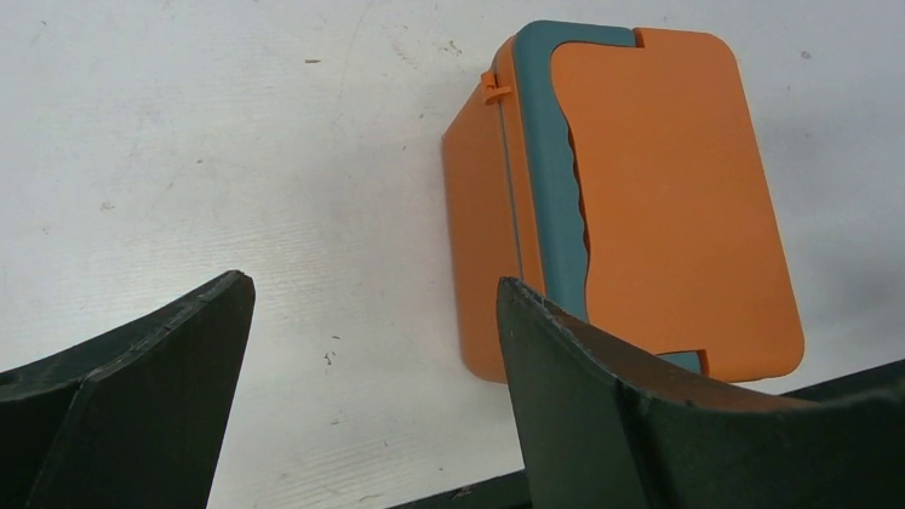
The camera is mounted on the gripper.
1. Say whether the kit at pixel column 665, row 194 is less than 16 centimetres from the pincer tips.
no
